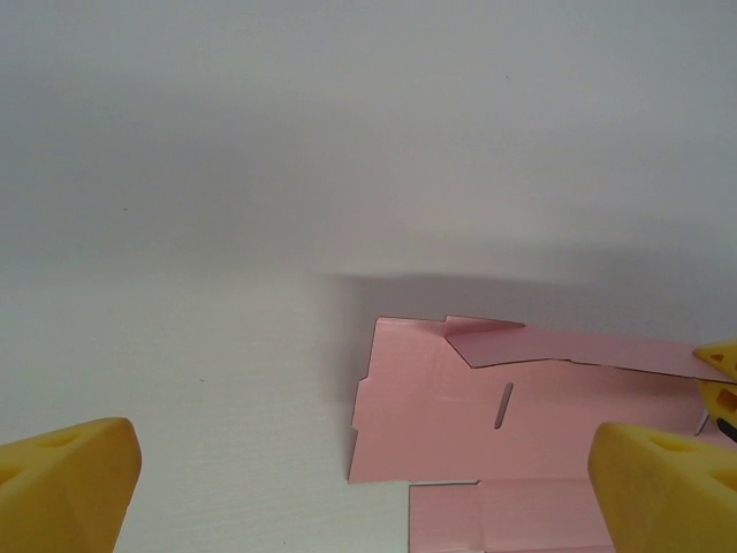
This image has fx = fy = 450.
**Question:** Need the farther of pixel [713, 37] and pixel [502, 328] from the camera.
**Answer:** pixel [713, 37]

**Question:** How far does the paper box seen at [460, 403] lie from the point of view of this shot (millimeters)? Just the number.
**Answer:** 246

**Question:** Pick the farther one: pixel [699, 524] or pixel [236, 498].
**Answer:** pixel [236, 498]

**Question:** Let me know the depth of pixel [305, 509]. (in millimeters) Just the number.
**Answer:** 233

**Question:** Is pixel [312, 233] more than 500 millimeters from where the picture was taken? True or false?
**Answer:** false

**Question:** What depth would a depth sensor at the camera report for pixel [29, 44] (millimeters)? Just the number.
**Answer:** 237

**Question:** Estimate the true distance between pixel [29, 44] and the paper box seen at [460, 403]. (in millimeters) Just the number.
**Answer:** 300

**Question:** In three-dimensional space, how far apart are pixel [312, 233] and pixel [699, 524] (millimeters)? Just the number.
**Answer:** 227

